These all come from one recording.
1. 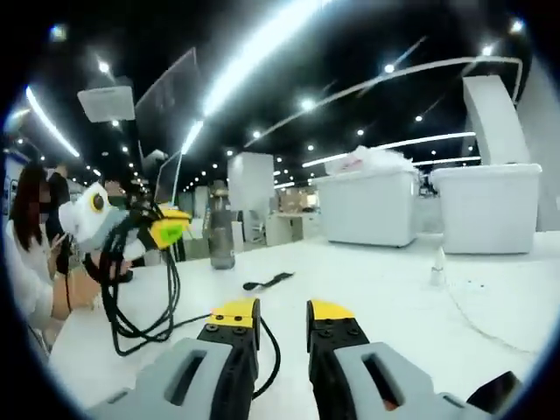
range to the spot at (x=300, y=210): 14.4 feet
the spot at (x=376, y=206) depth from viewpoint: 1.9 feet
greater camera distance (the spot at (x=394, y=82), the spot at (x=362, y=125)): the spot at (x=362, y=125)
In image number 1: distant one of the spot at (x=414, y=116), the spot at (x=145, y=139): the spot at (x=414, y=116)
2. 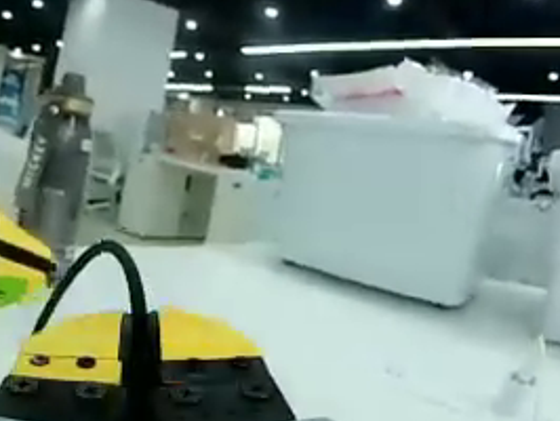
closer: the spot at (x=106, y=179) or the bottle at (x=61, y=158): the bottle at (x=61, y=158)
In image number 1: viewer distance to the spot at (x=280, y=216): 13.1 feet
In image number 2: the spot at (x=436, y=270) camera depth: 2.2 feet
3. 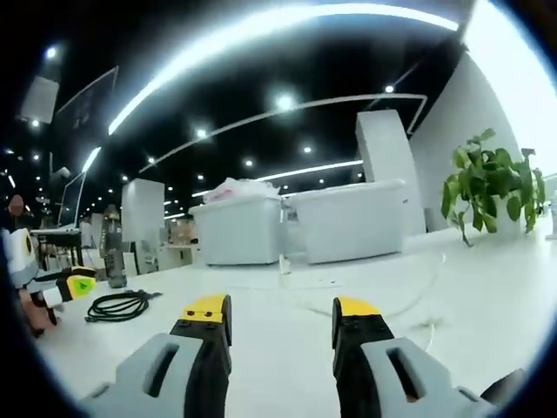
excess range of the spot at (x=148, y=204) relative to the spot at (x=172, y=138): 2.9 feet
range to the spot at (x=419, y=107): 8.0 feet
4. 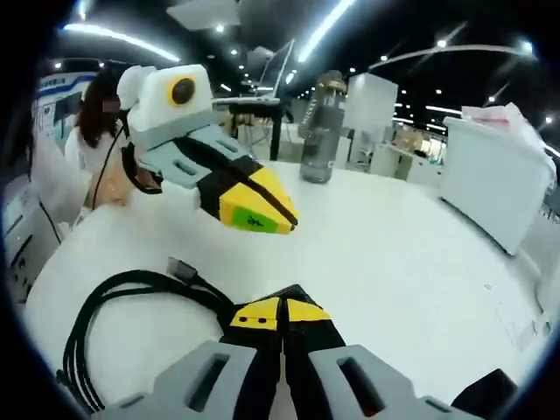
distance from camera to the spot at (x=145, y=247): 0.5 feet
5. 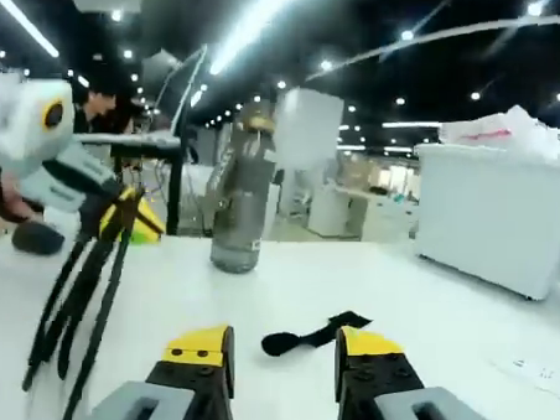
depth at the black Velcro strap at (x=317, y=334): 0.8 feet
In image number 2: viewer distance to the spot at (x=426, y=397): 1.2 feet
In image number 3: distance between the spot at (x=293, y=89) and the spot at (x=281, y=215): 8.1 feet
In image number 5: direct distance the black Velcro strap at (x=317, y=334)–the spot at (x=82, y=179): 0.9 feet
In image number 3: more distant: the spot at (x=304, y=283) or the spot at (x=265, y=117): the spot at (x=265, y=117)
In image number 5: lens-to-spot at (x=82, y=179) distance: 0.6 feet
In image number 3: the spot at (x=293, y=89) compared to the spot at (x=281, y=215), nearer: the spot at (x=281, y=215)
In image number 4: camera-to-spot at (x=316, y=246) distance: 0.7 feet
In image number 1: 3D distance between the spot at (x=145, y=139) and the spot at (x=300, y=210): 12.6 feet
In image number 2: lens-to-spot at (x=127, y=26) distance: 15.3 feet
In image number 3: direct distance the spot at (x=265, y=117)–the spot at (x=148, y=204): 12.8 feet
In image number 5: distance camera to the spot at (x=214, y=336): 0.3 feet
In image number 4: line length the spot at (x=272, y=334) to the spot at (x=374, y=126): 16.4 feet
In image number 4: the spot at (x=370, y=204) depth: 1.1 feet
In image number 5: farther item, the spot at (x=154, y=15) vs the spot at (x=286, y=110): the spot at (x=286, y=110)
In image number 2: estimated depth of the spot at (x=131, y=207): 12.9 feet
